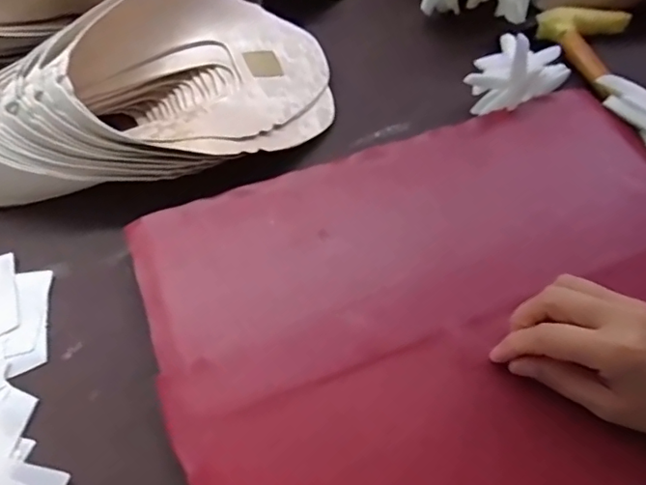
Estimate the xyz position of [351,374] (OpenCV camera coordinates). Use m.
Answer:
(0.019, 0.085, 0.352)

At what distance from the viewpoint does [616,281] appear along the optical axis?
0.426 metres

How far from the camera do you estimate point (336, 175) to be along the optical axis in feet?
1.463

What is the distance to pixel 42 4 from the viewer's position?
18.59 inches

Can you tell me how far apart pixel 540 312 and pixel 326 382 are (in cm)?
13.8

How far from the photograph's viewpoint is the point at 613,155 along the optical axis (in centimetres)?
45.5

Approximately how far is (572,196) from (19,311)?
433 mm

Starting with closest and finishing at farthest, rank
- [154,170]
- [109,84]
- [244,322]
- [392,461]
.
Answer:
[392,461] < [244,322] < [154,170] < [109,84]

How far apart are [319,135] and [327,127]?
1.1 centimetres

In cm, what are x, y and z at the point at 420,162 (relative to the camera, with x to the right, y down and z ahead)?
(8.1, -6.6, 45.8)

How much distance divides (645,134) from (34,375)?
50.4 centimetres

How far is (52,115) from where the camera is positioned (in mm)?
403

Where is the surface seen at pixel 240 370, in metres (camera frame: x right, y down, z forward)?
(-0.053, 0.083, 0.355)

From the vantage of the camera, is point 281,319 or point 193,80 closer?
point 281,319

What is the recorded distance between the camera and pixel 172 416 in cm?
33.3

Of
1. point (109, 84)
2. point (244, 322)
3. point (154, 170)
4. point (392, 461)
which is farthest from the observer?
point (109, 84)

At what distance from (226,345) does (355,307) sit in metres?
0.093

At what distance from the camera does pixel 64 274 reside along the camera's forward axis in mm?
412

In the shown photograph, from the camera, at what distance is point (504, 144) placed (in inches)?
18.37

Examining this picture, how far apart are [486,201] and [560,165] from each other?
0.235ft

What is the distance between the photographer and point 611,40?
1.854 feet

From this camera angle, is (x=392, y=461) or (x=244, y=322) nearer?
(x=392, y=461)

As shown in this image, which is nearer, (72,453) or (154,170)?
(72,453)
